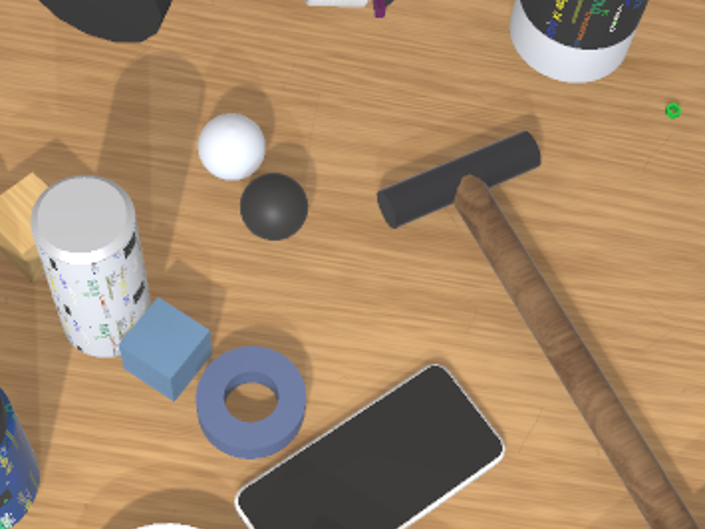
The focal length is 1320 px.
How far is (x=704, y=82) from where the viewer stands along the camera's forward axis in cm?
93.1

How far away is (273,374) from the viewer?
792mm

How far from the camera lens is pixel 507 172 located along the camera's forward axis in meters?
0.864

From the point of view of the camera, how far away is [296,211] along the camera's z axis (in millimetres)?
825

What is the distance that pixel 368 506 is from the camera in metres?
0.770

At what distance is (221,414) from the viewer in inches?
30.67

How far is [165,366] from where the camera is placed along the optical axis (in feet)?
2.529
